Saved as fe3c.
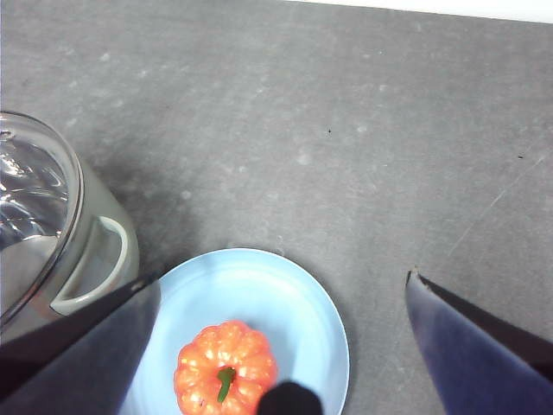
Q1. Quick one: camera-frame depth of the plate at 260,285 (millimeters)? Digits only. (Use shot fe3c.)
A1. 376

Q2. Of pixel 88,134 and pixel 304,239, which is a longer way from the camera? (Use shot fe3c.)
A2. pixel 88,134

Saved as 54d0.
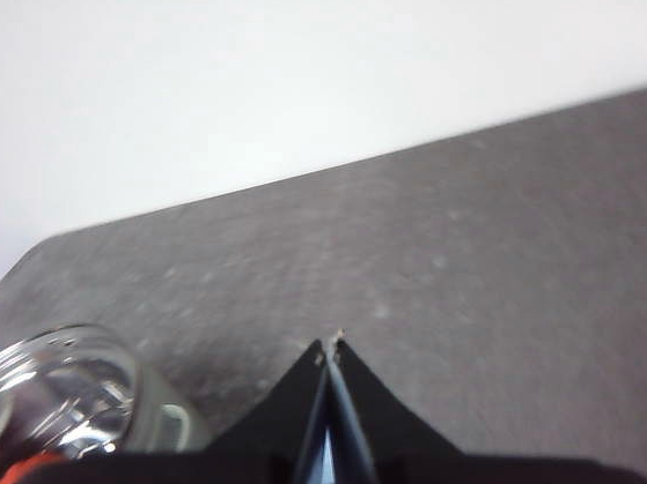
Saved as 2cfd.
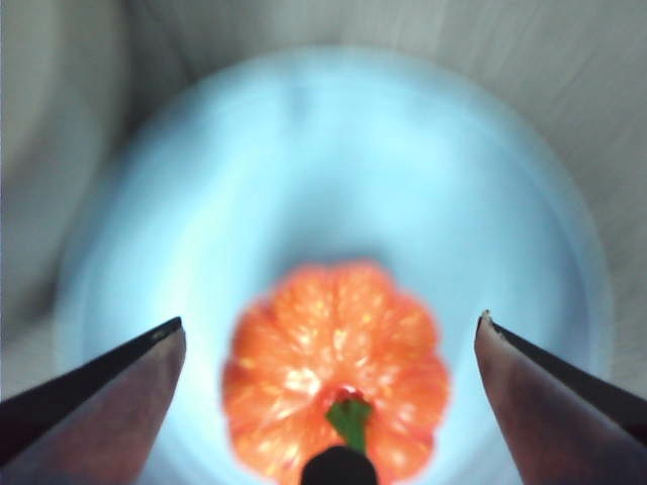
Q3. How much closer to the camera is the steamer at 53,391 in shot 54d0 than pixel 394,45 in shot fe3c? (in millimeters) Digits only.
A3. 88

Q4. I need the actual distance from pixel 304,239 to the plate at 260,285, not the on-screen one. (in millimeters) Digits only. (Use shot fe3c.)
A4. 69

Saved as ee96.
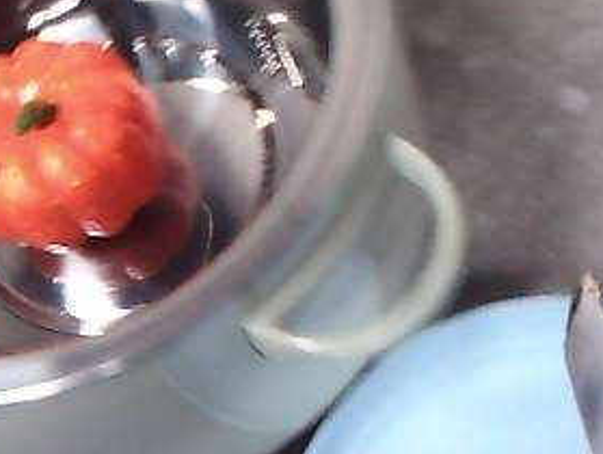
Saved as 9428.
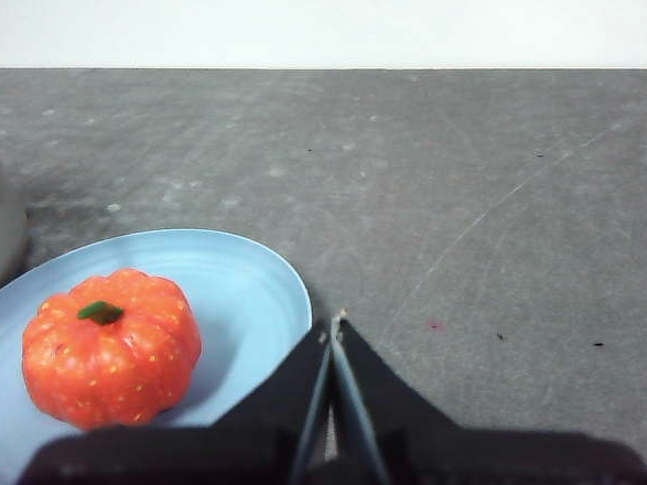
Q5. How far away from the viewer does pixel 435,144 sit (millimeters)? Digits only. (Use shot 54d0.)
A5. 766

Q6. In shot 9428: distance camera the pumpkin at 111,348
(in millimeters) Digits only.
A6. 222

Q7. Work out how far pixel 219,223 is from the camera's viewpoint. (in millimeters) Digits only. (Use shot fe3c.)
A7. 425

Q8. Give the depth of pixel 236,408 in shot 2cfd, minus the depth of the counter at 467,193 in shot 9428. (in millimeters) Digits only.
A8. -279

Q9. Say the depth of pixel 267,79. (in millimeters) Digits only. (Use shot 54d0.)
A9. 769

